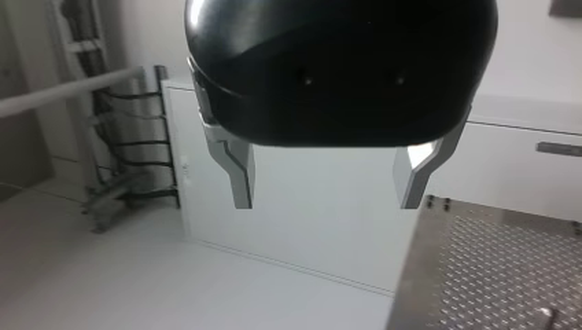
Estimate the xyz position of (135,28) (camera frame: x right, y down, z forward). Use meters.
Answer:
(-0.664, -0.619, 1.732)

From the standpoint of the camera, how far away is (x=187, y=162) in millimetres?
1653

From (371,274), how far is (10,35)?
6.839 feet

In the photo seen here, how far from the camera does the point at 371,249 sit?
147.8cm

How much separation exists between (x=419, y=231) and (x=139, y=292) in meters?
1.194

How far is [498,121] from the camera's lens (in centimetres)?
115.2

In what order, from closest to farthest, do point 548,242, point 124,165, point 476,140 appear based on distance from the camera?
point 548,242 → point 476,140 → point 124,165

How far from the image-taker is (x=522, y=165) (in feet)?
3.828

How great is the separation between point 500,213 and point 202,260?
48.83 inches

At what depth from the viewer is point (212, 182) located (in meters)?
1.641

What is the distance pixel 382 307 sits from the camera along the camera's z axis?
148.5 centimetres

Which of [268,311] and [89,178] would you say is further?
[89,178]

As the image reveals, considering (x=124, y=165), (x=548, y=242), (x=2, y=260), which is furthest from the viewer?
(x=124, y=165)

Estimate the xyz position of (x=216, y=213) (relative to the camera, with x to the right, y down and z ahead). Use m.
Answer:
(-0.325, 0.146, 1.702)

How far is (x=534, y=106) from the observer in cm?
124.8

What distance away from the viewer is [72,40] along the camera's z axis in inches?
64.29

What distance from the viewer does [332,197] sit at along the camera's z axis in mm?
1449

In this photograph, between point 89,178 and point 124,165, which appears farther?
point 124,165

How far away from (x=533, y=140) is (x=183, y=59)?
1.307m

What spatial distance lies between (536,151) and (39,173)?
7.820ft

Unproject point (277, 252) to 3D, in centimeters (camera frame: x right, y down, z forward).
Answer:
(-7.1, 29.5, 165.6)

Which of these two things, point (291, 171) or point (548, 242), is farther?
point (291, 171)

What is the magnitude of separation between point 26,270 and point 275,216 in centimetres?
101.3
